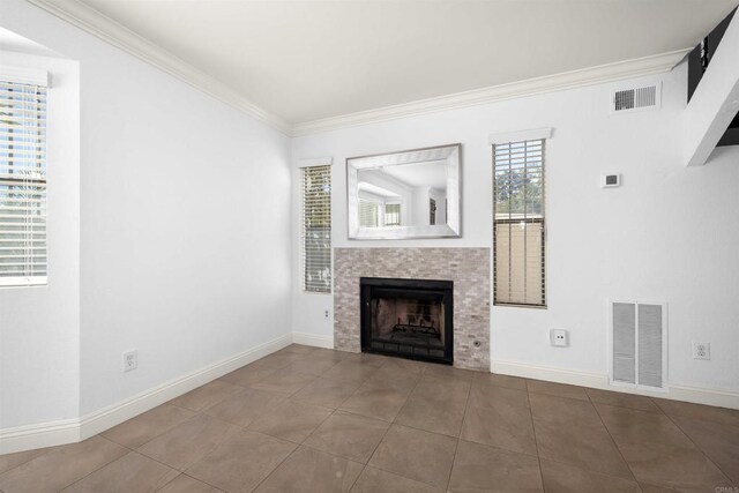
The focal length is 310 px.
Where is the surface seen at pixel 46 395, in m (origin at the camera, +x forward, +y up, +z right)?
(1.93, -0.93, -2.02)

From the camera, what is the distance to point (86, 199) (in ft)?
6.67

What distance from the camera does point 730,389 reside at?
7.74 feet

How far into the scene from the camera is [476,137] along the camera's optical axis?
10.2 feet

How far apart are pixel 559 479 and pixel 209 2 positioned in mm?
3463

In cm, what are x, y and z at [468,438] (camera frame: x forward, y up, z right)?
(202, -126, 65)

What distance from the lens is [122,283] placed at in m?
2.23

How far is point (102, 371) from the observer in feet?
6.93

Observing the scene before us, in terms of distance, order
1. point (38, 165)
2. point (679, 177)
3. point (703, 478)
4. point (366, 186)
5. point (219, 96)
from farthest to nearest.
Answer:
point (366, 186)
point (219, 96)
point (679, 177)
point (38, 165)
point (703, 478)

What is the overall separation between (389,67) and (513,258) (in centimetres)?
208

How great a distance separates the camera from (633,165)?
2613mm

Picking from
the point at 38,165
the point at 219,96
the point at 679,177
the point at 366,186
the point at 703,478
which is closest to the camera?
the point at 703,478

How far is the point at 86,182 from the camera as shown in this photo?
203 cm

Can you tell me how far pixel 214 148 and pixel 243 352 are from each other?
2.09 metres

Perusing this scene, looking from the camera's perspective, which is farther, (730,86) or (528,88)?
(528,88)

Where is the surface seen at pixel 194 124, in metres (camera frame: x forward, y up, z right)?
(2.76, 1.10, -1.57)

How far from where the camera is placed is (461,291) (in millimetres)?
3168

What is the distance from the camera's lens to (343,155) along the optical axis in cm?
373

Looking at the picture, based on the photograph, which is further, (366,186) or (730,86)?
(366,186)

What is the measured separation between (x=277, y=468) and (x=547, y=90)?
3631 mm

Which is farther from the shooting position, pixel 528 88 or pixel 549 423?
pixel 528 88

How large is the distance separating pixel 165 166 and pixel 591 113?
3.67 metres

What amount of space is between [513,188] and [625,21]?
1363 mm
